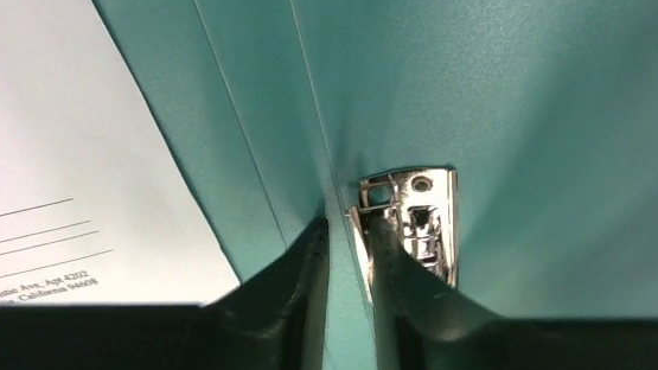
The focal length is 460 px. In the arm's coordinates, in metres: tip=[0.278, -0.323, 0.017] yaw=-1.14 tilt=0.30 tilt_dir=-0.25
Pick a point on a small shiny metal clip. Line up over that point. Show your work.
Small shiny metal clip: at (416, 199)
Where the gripper would land: (344, 226)
Gap right in the picture: about 0.020 m
Gap up in the picture: about 0.015 m
Picture right, in the arm's axes = (cos(yaw), sin(yaw)) = (cos(-1.14), sin(-1.14)) = (0.418, -0.909)
Picture up, in the arm's axes = (-sin(yaw), cos(yaw)) = (0.909, 0.418)
Move = gap right * picture right + gap up * picture up = 0.020 * (0.418, -0.909) + 0.015 * (0.909, 0.418) = (0.022, -0.012) m
Target = tip + move = (0.278, -0.323) + (0.022, -0.012) = (0.300, -0.335) m
Length of the move = sqrt(0.022^2 + (-0.012)^2) = 0.025 m
Lined up before moving (within 0.02 m)? 0.025 >= 0.02, so no
